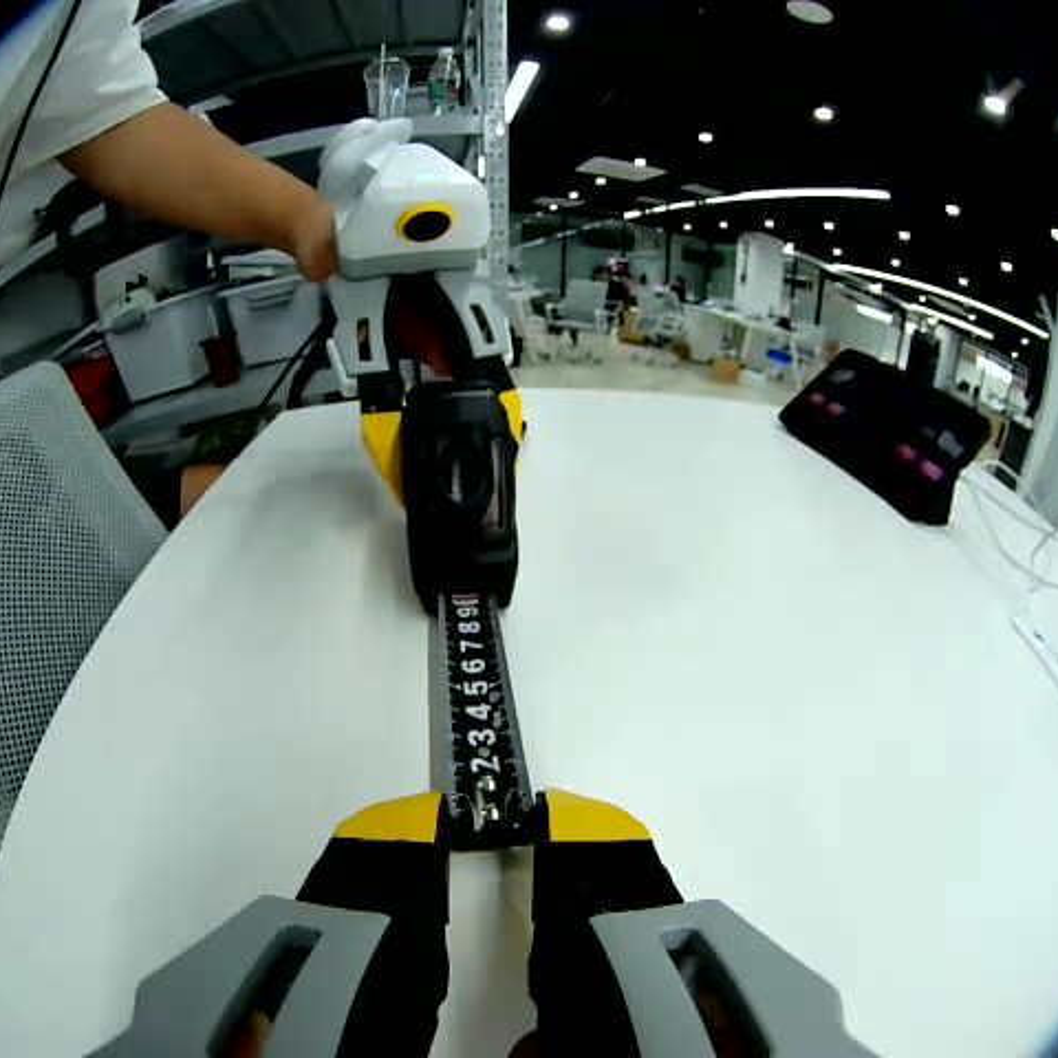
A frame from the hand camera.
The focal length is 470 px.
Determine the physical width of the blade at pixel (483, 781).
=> 24 mm
